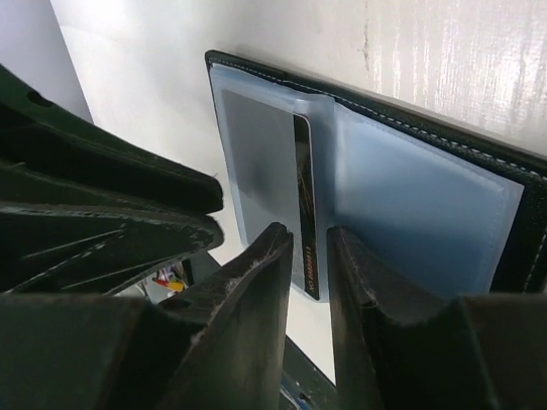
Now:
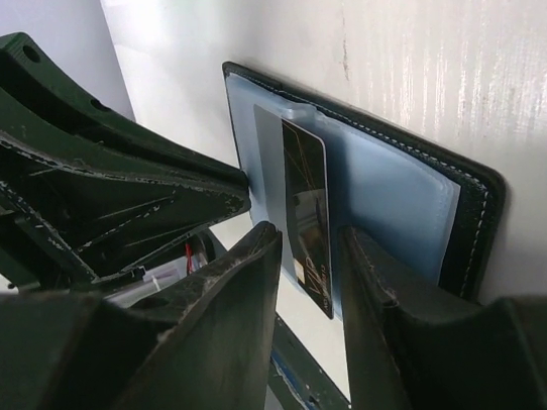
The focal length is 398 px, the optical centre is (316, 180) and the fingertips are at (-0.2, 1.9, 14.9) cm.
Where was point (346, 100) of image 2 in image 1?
[371, 90]
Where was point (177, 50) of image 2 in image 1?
[144, 34]
